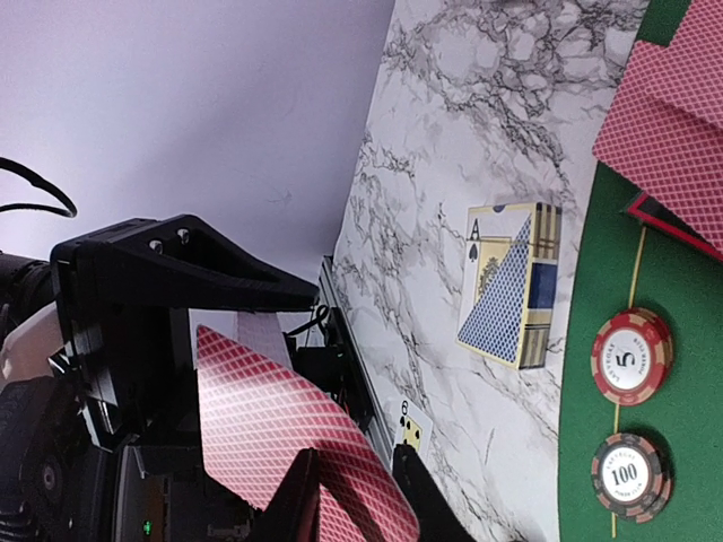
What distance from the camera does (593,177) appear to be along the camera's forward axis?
16.8 centimetres

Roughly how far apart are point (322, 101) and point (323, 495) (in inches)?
20.74

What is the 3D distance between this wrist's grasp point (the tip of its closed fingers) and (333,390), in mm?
421

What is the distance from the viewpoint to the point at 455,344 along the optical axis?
28.5cm

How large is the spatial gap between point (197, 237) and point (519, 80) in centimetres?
22.0

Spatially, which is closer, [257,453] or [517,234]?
[257,453]

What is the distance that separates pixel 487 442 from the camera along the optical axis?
23.4 centimetres

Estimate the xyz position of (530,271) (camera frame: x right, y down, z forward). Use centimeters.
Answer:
(9.3, 0.2, 18.9)

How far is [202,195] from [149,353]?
1.486 feet

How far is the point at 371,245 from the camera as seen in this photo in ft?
1.536

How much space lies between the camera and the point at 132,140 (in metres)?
0.483

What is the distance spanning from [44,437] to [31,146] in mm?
583

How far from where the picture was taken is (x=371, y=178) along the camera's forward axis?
483 mm

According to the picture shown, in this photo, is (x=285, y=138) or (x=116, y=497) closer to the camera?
(x=285, y=138)

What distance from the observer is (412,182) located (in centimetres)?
37.1

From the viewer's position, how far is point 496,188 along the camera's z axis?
0.249 metres

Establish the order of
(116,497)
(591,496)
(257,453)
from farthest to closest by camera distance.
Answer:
1. (116,497)
2. (591,496)
3. (257,453)

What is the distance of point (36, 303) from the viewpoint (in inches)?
5.51

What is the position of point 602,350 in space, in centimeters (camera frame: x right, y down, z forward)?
(11.3, 3.7, 14.8)

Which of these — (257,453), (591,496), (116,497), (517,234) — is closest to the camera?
(257,453)

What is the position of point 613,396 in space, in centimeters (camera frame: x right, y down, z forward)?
(11.5, 5.7, 13.8)

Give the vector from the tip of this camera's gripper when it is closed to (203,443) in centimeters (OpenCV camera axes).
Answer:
(-5.2, 0.8, 2.4)

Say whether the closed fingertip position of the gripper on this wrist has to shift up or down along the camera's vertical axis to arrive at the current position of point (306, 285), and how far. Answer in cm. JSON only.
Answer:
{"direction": "up", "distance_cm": 4.5}

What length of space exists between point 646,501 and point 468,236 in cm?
18.6

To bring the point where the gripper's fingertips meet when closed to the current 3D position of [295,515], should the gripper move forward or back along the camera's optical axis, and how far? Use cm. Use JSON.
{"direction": "back", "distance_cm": 3.0}

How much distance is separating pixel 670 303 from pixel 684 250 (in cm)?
2.3

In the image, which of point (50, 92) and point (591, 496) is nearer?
point (591, 496)
